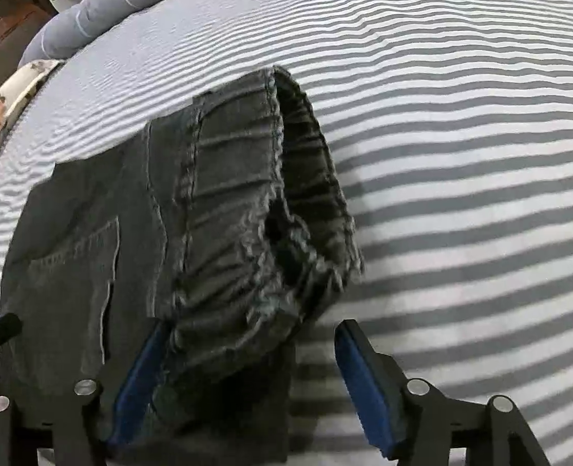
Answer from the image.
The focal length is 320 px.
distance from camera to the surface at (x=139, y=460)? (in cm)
12.7 cm
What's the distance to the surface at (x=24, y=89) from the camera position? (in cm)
56.3 cm
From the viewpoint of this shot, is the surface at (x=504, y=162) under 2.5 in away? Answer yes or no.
No
